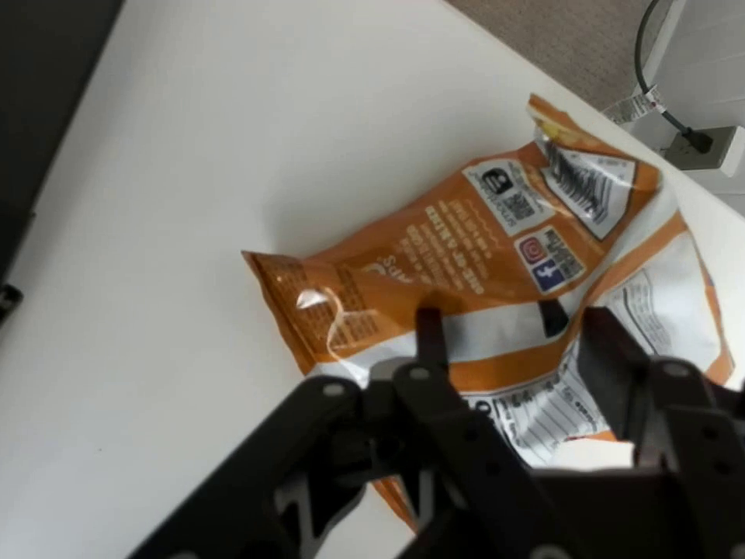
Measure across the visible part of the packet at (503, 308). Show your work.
Real size ≈ 9.2 cm
Edges: (435, 185), (575, 439)
Size in the image = √((575 − 435)² + (439 − 185)²) = 290 px
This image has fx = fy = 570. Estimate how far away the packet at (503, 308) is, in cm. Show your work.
Depth = focal length × real size ÷ size in the image = 570 × 9.2 ÷ 290 = 18.1 cm
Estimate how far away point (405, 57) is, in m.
0.190
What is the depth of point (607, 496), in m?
0.091
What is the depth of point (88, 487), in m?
0.173
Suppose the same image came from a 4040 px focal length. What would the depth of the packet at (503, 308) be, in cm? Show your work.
Depth = focal length × real size ÷ size in the image = 4040 × 9.2 ÷ 290 = 128.2 cm
